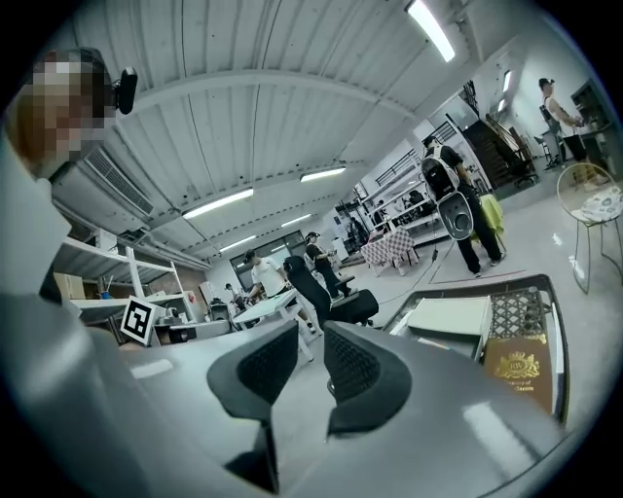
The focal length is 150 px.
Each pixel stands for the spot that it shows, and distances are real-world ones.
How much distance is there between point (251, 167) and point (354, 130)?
6.927ft

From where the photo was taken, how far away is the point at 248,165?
215.1cm

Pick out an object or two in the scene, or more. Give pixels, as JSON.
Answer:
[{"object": "lid", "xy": [450, 315]}, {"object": "brown package", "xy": [516, 369]}]

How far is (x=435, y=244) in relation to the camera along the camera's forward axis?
2552mm

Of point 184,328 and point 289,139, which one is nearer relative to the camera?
point 184,328

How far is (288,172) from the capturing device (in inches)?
114.08

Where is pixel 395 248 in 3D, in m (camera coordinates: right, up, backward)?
(1.460, -0.014, -2.369)

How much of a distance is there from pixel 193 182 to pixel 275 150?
1.409 metres

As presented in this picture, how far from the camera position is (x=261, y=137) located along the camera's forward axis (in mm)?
1741

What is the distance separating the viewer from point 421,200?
11.443 ft

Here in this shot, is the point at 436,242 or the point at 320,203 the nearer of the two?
the point at 436,242

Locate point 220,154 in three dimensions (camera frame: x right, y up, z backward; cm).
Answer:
(-126.7, 129.5, -163.2)

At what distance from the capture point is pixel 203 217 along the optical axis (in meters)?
2.721

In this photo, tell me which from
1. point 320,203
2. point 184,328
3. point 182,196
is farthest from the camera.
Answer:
point 320,203

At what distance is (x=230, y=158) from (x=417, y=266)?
142.75 inches

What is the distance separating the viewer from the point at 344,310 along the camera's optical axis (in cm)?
111.3

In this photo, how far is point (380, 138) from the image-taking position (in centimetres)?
294.9

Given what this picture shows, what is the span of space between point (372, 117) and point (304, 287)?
3.207 meters
